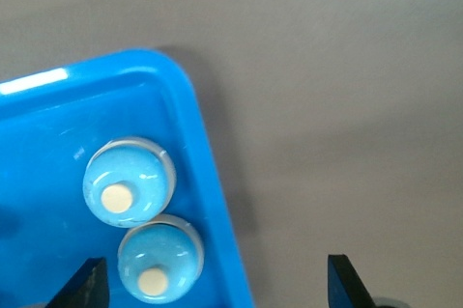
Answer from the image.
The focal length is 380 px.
Q1. How much up-down offset separates the bells at (128,182) from the TCP's approach line in the tool frame, in inches?
A1. Up 0.6 inches.

Q2. Tell me the sideways distance I'd have to cover to line up with the bells at (128,182).
A) left 2.5 inches
B) right 2.5 inches
A2. A

Q3. Report the distance the bells at (128,182) lies ahead of the fingertips along the gripper's heading.
A) 6.0 inches
B) 3.2 inches
C) 20.7 inches
D) 11.1 inches
A3. B

